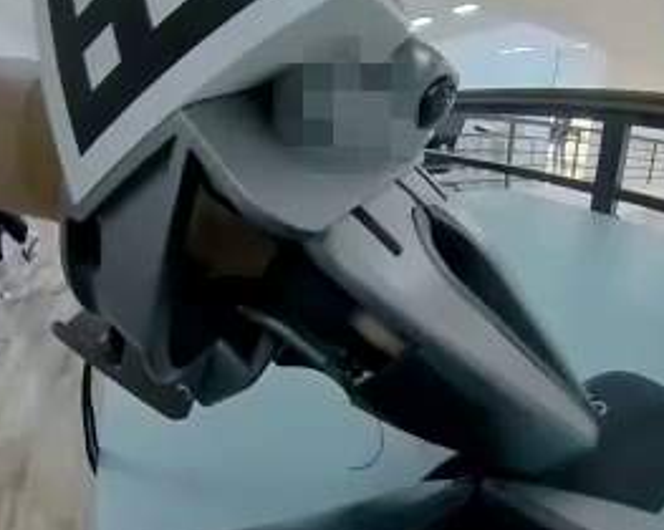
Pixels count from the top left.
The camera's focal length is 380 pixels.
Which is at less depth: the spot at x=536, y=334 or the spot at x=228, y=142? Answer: the spot at x=228, y=142
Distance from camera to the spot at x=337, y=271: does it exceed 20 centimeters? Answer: no
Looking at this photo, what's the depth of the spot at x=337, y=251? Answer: approximately 9.3 centimeters
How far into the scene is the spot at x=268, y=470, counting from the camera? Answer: approximately 19.0 centimeters
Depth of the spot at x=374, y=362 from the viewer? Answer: approximately 10.4 centimeters
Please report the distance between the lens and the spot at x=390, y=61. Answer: approximately 10.9 centimeters
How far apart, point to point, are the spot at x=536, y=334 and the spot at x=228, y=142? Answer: approximately 10.9 centimeters
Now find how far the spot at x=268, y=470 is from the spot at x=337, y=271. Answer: approximately 14.6 centimeters
